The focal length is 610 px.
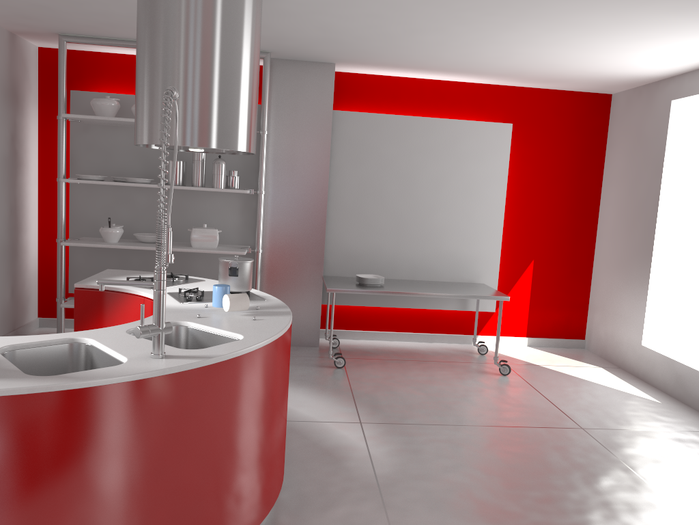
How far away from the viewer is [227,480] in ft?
7.34

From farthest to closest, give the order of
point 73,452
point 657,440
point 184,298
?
point 657,440 → point 184,298 → point 73,452

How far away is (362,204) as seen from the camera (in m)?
5.65

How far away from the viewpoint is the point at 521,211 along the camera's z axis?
6.11 meters

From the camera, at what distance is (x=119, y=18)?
4.33 m

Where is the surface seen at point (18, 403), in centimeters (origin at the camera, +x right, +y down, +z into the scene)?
(-93, 40, 170)

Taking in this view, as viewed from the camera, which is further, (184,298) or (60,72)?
(60,72)

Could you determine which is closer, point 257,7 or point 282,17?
point 257,7

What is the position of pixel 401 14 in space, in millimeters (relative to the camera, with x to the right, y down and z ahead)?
(325, -1559, 3814)

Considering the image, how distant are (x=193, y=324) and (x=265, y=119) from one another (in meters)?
2.95

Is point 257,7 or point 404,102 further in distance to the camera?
point 404,102

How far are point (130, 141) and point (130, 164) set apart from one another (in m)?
0.20

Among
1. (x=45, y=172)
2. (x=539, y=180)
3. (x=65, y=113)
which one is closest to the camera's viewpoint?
(x=65, y=113)

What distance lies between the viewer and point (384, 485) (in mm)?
3099

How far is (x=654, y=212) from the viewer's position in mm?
5231

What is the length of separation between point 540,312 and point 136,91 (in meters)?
4.60

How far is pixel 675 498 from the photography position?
3.16m

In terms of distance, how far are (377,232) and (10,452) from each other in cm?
425

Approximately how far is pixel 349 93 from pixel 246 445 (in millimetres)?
4204

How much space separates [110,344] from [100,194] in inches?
143

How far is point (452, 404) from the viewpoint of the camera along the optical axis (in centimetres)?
438

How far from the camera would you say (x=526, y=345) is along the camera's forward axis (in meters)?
6.27

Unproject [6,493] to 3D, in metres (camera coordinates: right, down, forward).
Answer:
(-0.97, 0.66, 1.72)
